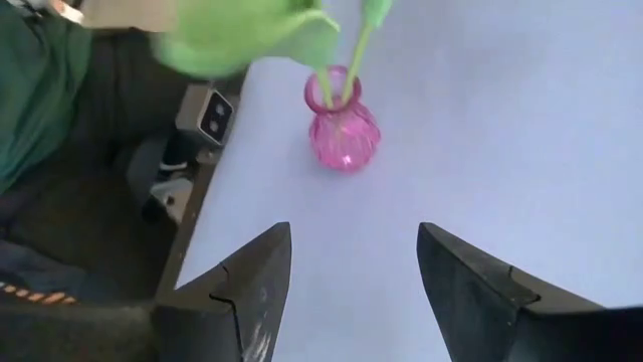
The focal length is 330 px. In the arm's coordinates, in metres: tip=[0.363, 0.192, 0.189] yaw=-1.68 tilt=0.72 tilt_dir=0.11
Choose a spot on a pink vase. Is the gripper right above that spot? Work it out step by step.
Pink vase: at (345, 131)
Where the gripper would land: (378, 275)
Gap right in the picture ≈ -0.016 m
Gap up in the picture ≈ 0.099 m
Picture right, in the arm's axes = (cos(yaw), sin(yaw)) = (cos(-1.68), sin(-1.68)) = (-0.109, -0.994)
Picture up, in the arm's axes = (-sin(yaw), cos(yaw)) = (0.994, -0.109)
Move = gap right × picture right + gap up × picture up = -0.016 × (-0.109, -0.994) + 0.099 × (0.994, -0.109) = (0.100, 0.005) m
Goal = tip + move = (0.363, 0.192) + (0.100, 0.005) = (0.463, 0.197) m
Length of the move = √(0.100² + 0.005²) = 0.100 m
Lined up (within 0.02 m)? 0.100 ≥ 0.02, so no
